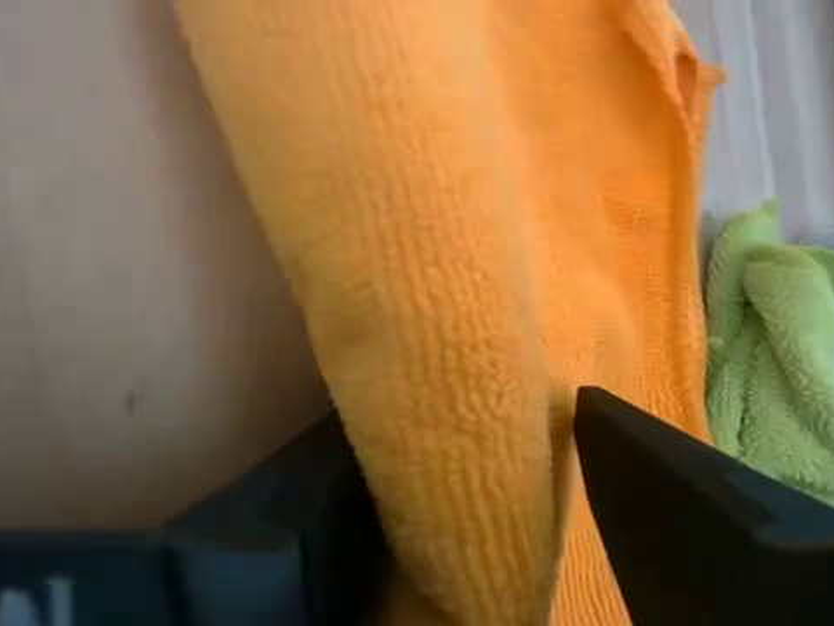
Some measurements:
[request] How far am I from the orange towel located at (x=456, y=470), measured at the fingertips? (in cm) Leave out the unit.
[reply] 3.7
